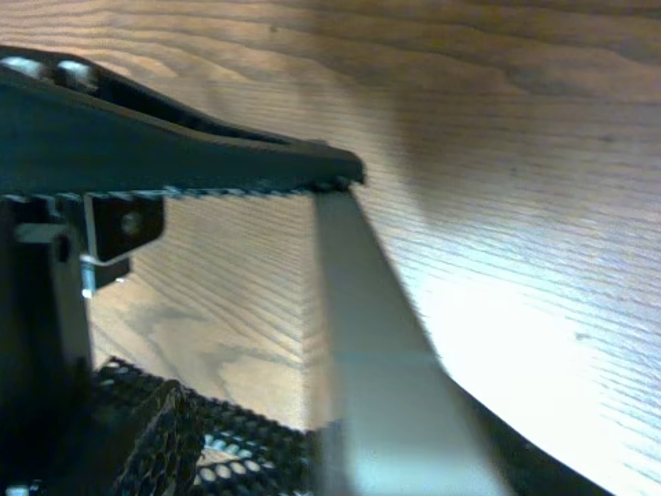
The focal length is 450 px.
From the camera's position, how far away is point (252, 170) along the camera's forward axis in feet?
0.239

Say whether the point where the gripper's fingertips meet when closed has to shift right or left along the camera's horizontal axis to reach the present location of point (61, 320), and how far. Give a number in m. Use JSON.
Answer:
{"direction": "left", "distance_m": 0.059}

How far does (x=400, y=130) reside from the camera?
0.815 feet

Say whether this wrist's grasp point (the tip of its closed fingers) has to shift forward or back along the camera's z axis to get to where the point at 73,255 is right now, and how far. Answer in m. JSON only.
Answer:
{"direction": "forward", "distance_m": 0.022}

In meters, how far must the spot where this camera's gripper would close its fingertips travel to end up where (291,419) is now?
0.231

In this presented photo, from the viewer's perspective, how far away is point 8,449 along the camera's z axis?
0.090 metres

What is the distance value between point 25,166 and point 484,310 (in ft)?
0.716

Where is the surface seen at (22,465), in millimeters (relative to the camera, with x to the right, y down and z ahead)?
(-72, 51, 97)

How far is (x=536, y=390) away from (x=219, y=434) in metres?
0.165

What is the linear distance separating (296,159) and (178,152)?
21 mm

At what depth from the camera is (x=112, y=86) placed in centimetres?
9.3

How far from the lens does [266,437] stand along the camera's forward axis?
0.414 ft

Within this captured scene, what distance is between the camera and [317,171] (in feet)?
0.264

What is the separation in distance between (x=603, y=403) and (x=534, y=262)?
68mm

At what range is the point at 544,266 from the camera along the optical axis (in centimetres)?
21.8

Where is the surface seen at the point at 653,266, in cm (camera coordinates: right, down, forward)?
(13.2, 0.8, 19.7)

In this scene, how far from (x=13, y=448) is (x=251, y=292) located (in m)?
0.226

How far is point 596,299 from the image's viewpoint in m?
0.209

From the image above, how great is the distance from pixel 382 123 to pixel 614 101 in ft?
0.348

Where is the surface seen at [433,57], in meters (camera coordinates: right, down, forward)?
(0.052, -0.098, 0.234)

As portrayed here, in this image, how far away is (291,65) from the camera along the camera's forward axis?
0.281 metres

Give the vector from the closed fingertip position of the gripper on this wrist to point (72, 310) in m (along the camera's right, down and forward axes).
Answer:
(-0.061, -0.017, 0.022)

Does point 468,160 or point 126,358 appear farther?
point 126,358

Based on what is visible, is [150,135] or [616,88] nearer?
[150,135]

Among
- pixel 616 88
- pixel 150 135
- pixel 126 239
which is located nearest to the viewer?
pixel 150 135

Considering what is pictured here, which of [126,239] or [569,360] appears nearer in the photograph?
[126,239]

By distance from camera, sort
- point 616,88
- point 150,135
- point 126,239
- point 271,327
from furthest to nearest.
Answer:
1. point 271,327
2. point 616,88
3. point 126,239
4. point 150,135
